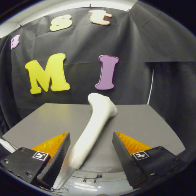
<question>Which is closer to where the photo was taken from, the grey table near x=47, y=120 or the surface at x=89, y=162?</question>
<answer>surface at x=89, y=162</answer>
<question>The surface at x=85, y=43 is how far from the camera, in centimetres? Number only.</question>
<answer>48.8</answer>
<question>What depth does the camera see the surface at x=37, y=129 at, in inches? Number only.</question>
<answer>7.2</answer>
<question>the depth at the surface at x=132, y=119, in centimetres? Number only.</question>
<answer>23.2</answer>
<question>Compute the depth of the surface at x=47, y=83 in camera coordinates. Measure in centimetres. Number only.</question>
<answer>56.5</answer>
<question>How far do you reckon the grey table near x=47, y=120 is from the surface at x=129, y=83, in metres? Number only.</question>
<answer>0.571</answer>
